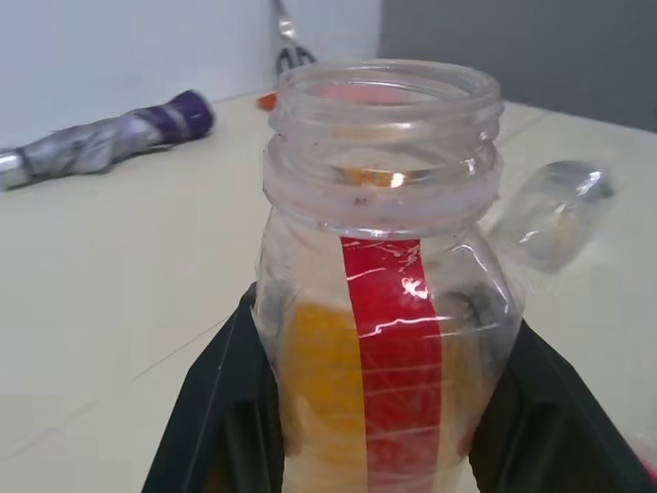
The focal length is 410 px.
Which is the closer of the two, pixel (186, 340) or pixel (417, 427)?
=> Pixel (417, 427).
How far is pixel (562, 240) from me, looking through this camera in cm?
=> 34.4 cm.
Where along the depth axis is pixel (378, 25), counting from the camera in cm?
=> 85.0 cm.
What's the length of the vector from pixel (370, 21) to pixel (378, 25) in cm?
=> 2.9 cm.
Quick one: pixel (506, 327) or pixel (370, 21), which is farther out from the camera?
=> Pixel (370, 21).
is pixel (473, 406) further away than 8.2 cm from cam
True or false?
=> False.
